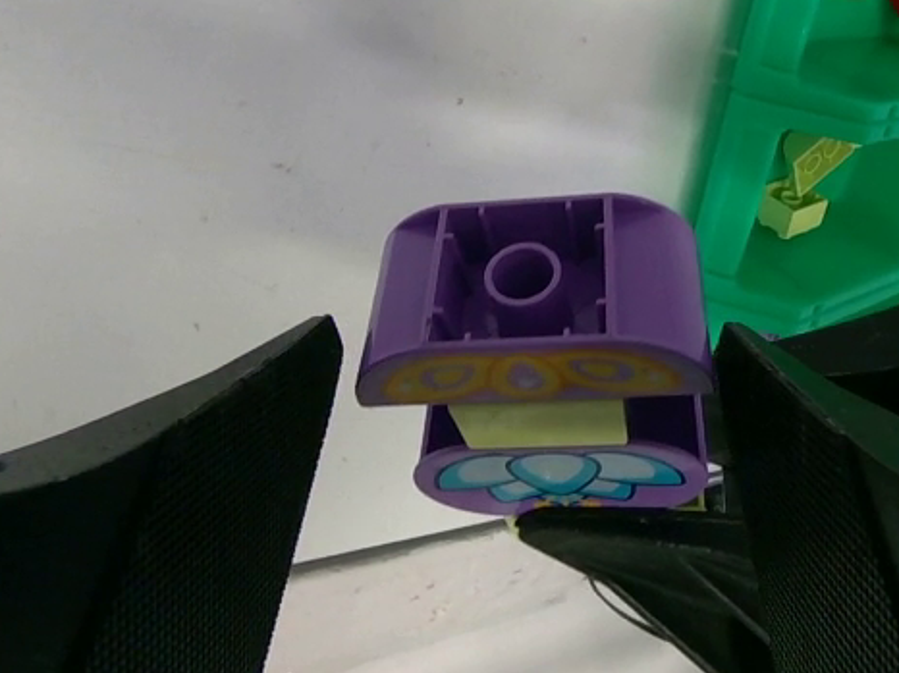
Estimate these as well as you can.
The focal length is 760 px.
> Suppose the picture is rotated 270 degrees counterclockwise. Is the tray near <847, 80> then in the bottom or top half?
bottom
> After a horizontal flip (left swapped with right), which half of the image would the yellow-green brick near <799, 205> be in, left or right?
left
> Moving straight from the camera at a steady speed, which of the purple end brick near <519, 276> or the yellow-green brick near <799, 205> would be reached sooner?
the purple end brick
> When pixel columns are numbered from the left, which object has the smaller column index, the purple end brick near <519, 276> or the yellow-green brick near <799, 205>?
the purple end brick
